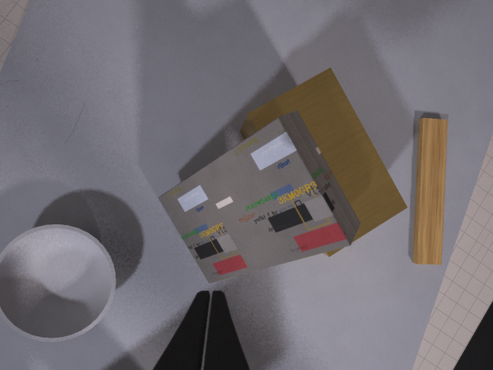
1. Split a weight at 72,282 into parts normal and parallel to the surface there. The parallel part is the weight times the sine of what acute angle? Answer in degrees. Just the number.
0
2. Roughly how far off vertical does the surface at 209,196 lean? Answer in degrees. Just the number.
47
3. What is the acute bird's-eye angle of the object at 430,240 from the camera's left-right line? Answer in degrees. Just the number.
87
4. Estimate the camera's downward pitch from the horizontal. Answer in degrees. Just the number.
84
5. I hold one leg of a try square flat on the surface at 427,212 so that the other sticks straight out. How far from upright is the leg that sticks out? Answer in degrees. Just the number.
0
